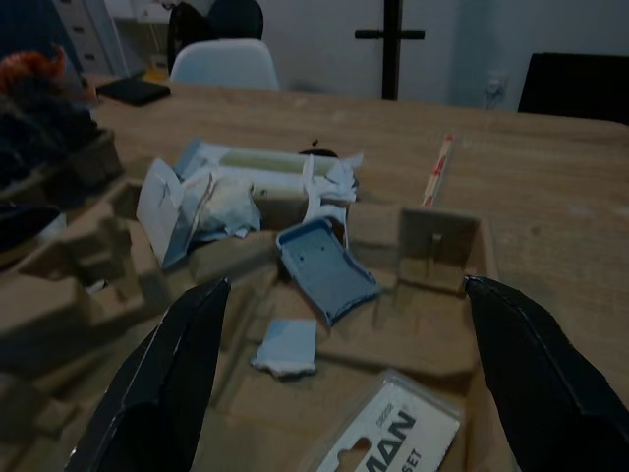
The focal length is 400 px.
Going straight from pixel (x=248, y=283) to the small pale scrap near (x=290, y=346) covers 2 inches.
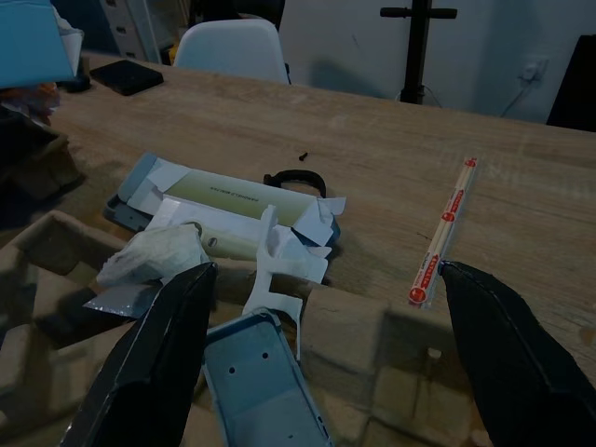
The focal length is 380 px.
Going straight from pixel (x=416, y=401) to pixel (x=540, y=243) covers 6 inches.
